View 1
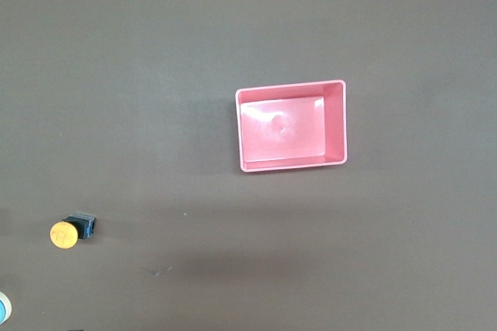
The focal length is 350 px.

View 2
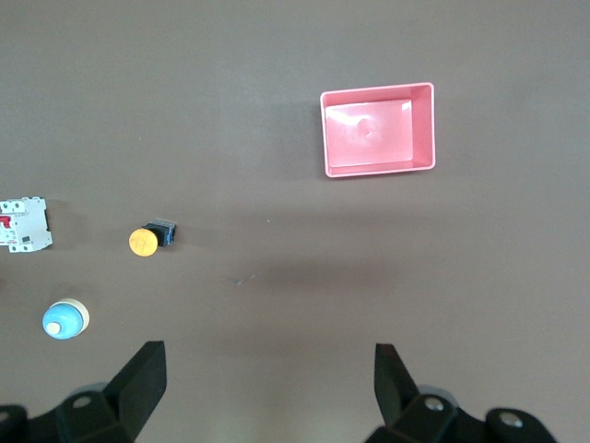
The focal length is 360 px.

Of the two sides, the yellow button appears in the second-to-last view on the left.
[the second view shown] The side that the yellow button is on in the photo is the left.
